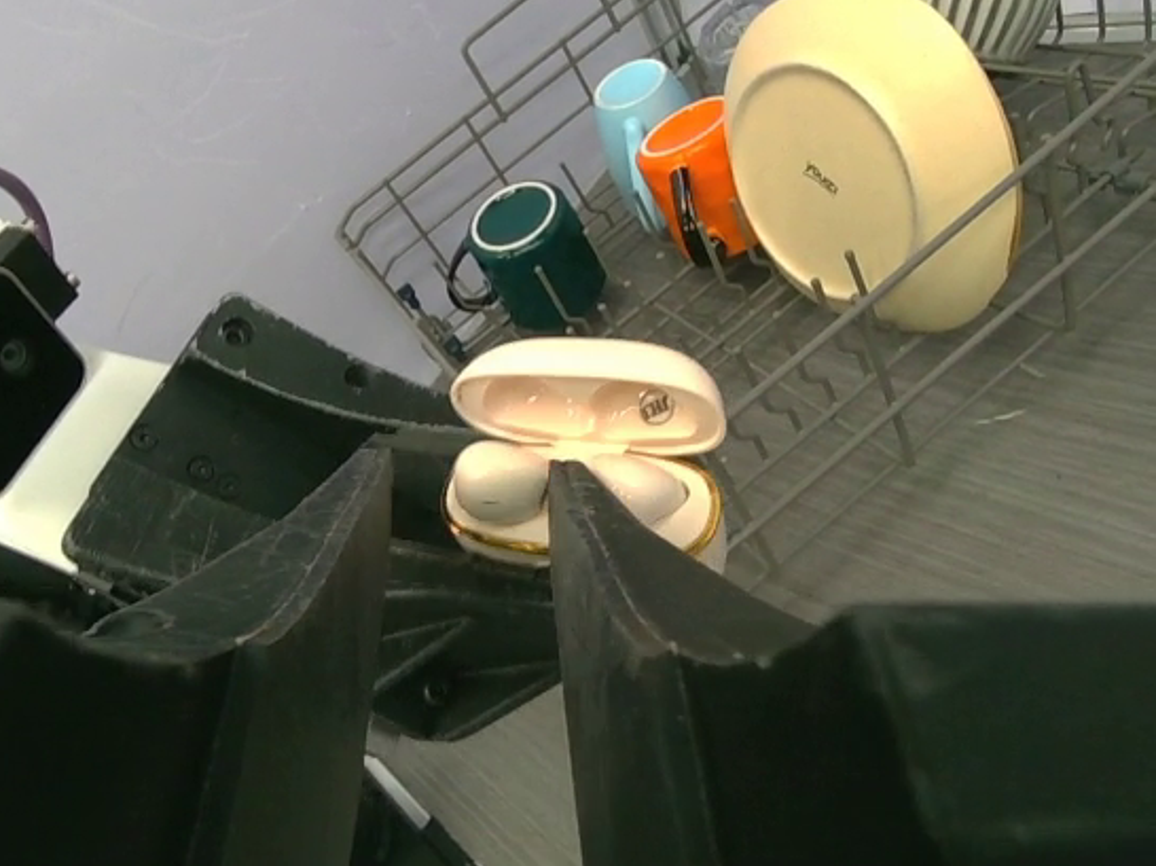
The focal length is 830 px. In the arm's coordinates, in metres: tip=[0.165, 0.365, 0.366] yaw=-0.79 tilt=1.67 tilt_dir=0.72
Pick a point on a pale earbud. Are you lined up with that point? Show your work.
Pale earbud: pixel (500, 475)
Going straight down, the gripper lands at: (487, 506)
Offset right in the picture ≈ 0.004 m
Offset up in the picture ≈ 0.004 m
Picture right, in the arm's axes = (cos(yaw), sin(yaw)) = (cos(-0.79), sin(-0.79)) = (0.704, -0.710)
Picture up, in the arm's axes = (-sin(yaw), cos(yaw)) = (0.710, 0.704)
Move = offset right × picture right + offset up × picture up = 0.004 × (0.704, -0.710) + 0.004 × (0.710, 0.704) = (0.006, 0.000) m
Goal = tip + move = (0.165, 0.365) + (0.006, 0.000) = (0.171, 0.365) m
Length of the move = √(0.006² + 0.000²) = 0.006 m
Lined up (within 0.02 m)? 0.006 < 0.02, so yes
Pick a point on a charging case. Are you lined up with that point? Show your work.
Charging case: pixel (570, 397)
Going straight down, the gripper lands at: (487, 506)
Offset right in the picture ≈ 0.020 m
Offset up in the picture ≈ 0.016 m
Picture right, in the arm's axes = (cos(yaw), sin(yaw)) = (cos(-0.79), sin(-0.79)) = (0.704, -0.710)
Picture up, in the arm's axes = (-sin(yaw), cos(yaw)) = (0.710, 0.704)
Move = offset right × picture right + offset up × picture up = 0.020 × (0.704, -0.710) + 0.016 × (0.710, 0.704) = (0.025, -0.003) m
Goal = tip + move = (0.165, 0.365) + (0.025, -0.003) = (0.190, 0.362) m
Length of the move = √(0.025² + (-0.003)²) = 0.025 m
Lined up (within 0.02 m)? 0.025 ≥ 0.02, so no
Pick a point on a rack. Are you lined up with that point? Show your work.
Rack: pixel (839, 397)
Going straight down, the gripper lands at: (487, 506)
Offset right in the picture ≈ 0.067 m
Offset up in the picture ≈ 0.277 m
Picture right, in the arm's axes = (cos(yaw), sin(yaw)) = (cos(-0.79), sin(-0.79)) = (0.704, -0.710)
Picture up, in the arm's axes = (-sin(yaw), cos(yaw)) = (0.710, 0.704)
Move = offset right × picture right + offset up × picture up = 0.067 × (0.704, -0.710) + 0.277 × (0.710, 0.704) = (0.244, 0.147) m
Goal = tip + move = (0.165, 0.365) + (0.244, 0.147) = (0.409, 0.512) m
Length of the move = √(0.244² + 0.147²) = 0.285 m
Lined up (within 0.02 m)? 0.285 ≥ 0.02, so no
